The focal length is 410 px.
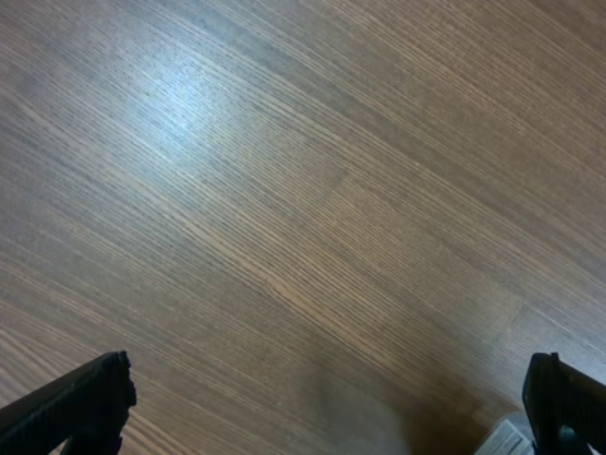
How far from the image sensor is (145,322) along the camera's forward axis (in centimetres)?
28.9

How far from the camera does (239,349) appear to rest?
29.1 centimetres

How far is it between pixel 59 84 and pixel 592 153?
38.1 centimetres

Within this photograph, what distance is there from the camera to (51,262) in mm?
286

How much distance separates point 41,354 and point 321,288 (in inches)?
7.68

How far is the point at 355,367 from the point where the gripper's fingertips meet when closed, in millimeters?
211

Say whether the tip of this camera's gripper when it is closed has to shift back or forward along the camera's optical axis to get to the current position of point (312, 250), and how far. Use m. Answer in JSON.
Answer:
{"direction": "forward", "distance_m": 0.194}

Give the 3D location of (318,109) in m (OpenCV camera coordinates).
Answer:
(0.012, -0.082, 0.286)

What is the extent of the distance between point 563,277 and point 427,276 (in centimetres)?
10.6

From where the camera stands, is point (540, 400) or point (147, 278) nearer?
point (540, 400)

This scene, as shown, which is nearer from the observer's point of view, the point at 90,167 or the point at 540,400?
the point at 540,400

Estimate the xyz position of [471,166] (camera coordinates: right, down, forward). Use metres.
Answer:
(0.122, -0.044, 0.289)

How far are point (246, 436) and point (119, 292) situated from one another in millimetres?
135

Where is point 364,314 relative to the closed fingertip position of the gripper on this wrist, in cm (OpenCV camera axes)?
(3.8, 2.8, 19.6)

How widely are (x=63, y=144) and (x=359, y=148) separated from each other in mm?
199

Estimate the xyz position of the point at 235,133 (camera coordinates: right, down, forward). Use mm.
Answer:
(-46, -65, 286)

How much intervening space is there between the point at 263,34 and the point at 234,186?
106 mm

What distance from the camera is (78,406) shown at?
3.12 inches

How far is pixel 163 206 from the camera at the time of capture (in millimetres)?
286

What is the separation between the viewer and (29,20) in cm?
28.2

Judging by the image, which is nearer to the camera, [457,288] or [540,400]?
[540,400]

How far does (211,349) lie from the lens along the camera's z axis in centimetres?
29.0

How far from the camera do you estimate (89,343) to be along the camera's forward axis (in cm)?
28.8

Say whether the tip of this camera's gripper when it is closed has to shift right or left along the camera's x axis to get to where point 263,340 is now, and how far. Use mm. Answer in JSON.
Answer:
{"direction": "left", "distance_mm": 33}

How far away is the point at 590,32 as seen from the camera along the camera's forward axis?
28.7 centimetres
